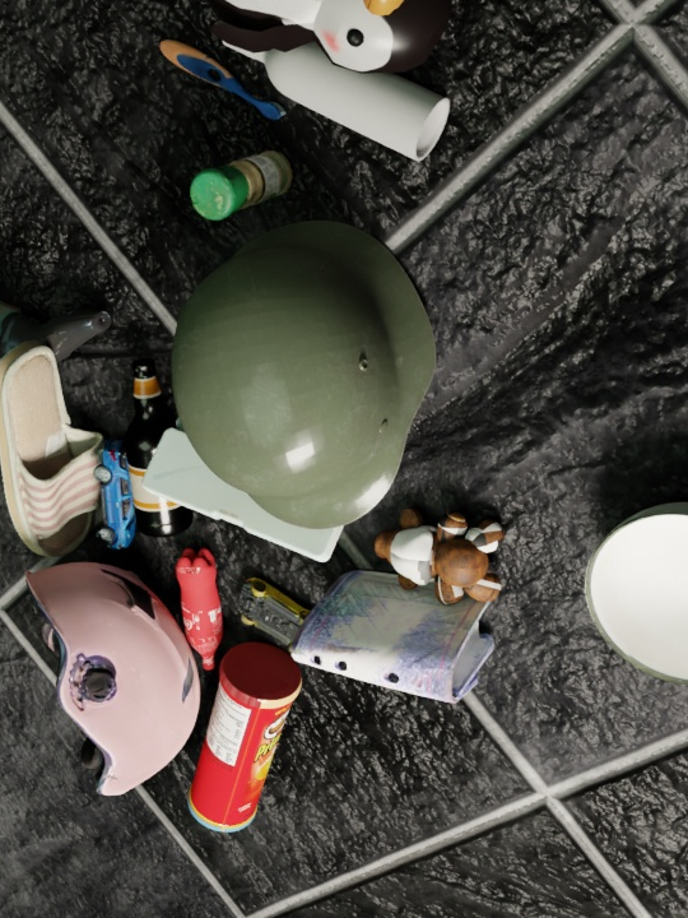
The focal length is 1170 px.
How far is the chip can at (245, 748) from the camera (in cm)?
126.9
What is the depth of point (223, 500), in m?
1.06
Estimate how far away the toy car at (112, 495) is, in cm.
124.0
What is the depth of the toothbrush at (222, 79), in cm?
101.3
